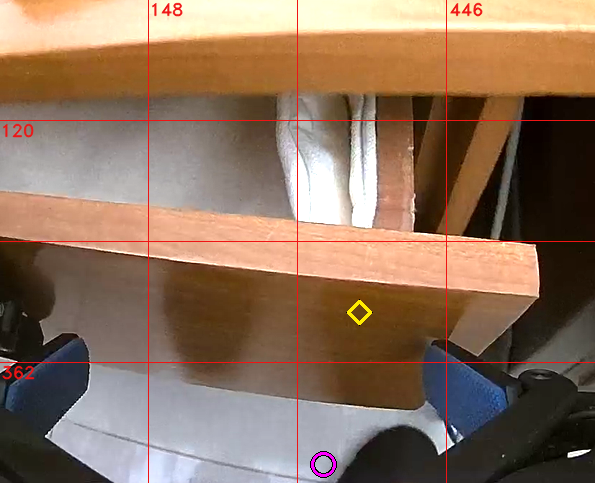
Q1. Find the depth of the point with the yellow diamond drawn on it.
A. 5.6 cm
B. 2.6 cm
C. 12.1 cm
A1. C

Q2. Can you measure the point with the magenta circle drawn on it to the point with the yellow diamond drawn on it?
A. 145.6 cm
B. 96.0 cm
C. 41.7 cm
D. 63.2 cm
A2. C

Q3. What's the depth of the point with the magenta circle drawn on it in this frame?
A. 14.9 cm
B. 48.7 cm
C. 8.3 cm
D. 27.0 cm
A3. B

